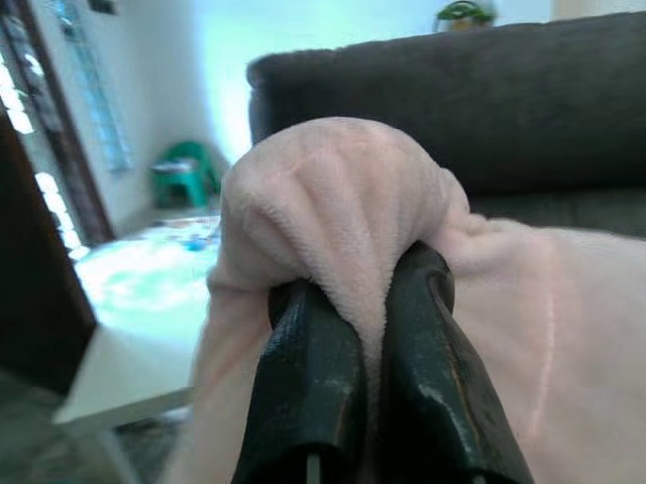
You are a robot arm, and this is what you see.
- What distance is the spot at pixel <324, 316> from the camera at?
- The spot at pixel <324, 316> sits about 62 mm away.
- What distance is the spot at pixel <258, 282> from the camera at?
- The spot at pixel <258, 282> sits about 92 mm away.
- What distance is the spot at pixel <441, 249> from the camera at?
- The spot at pixel <441, 249> sits about 106 mm away.
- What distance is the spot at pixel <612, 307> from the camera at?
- The spot at pixel <612, 307> sits about 108 mm away.
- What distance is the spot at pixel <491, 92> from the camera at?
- The spot at pixel <491, 92> sits about 503 mm away.
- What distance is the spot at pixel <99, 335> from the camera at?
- The spot at pixel <99, 335> sits about 991 mm away.
